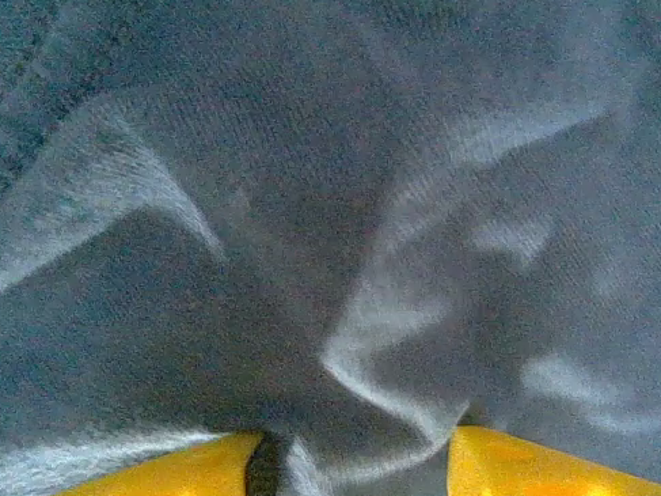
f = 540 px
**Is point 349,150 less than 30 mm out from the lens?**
Nope

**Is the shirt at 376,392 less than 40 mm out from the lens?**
Nope

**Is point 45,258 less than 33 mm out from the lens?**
Nope

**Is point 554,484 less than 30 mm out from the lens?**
Nope

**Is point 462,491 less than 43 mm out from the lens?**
Nope

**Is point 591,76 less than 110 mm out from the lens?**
Yep

